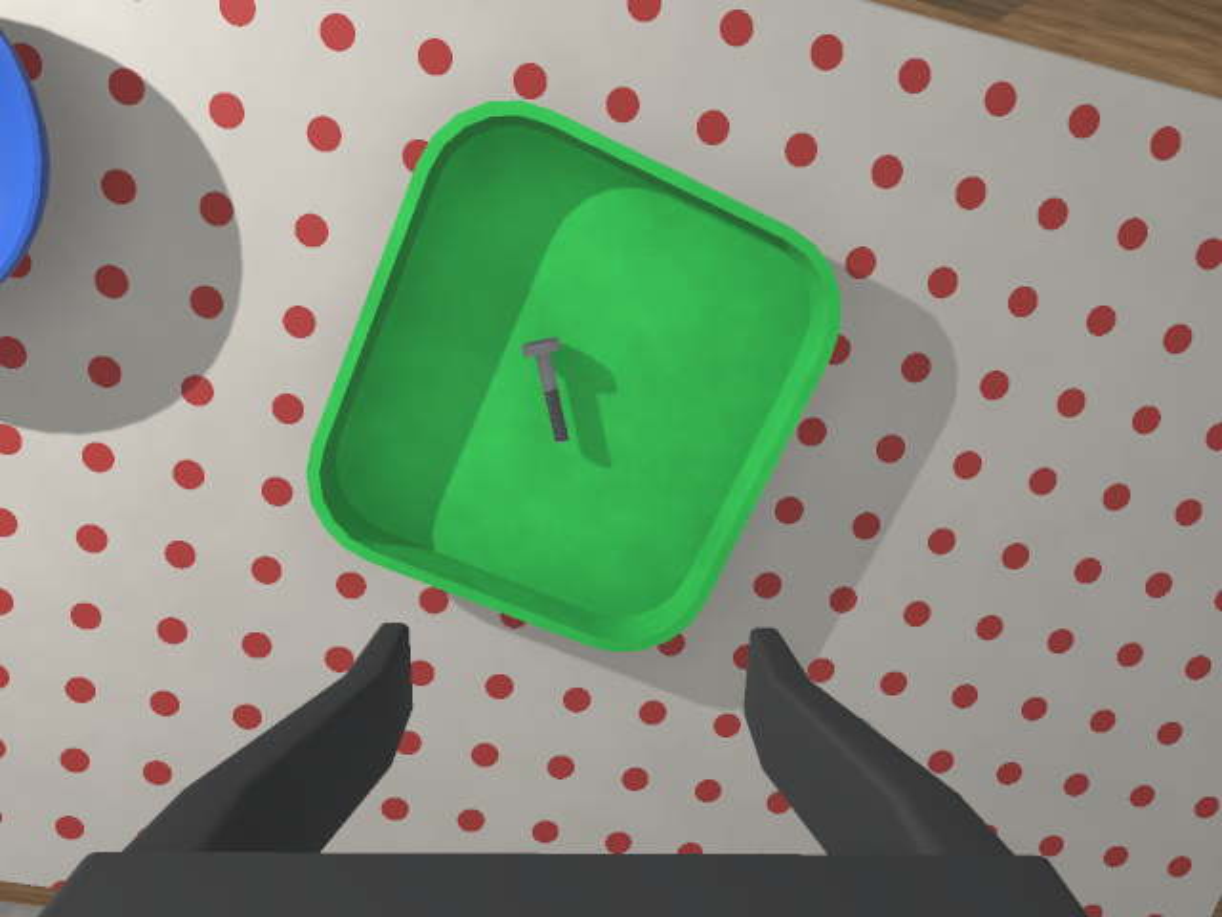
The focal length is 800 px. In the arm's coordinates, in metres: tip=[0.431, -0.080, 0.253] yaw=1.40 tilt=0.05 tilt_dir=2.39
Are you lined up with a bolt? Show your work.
Bolt: pixel (548, 383)
Going straight down, the gripper lands at: (570, 410)
Gap right in the picture ≈ -0.011 m
Gap up in the picture ≈ 0.016 m
Picture right, in the arm's axes = (cos(yaw), sin(yaw)) = (cos(1.40), sin(1.40)) = (0.170, 0.985)
Picture up, in the arm's axes = (-sin(yaw), cos(yaw)) = (-0.985, 0.170)
Move = gap right * picture right + gap up * picture up = -0.011 * (0.170, 0.985) + 0.016 * (-0.985, 0.170) = (-0.018, -0.008) m
New position = tip + move = (0.431, -0.080) + (-0.018, -0.008) = (0.413, -0.088) m
Distance to move = sqrt((-0.018)^2 + (-0.008)^2) = 0.01970 m
Lined up (within 0.02 m)? 0.01970 < 0.02, so yes
